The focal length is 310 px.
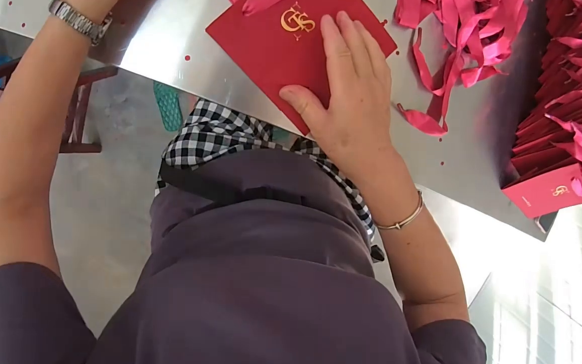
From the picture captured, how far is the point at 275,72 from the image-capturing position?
274 mm

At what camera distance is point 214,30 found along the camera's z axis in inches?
9.66

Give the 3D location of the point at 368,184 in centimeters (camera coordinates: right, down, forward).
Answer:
(7.0, 0.3, 27.4)

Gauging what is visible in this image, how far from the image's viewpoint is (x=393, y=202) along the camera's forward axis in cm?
27.9

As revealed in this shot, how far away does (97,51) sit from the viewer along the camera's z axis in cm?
24.3

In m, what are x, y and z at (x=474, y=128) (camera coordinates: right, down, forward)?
(0.253, -0.067, 0.364)

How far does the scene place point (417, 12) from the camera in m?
0.28

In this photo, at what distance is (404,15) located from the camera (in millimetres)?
277

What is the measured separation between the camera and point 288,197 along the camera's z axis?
361 millimetres

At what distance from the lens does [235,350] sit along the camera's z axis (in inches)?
7.22

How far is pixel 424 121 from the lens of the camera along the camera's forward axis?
0.32 m
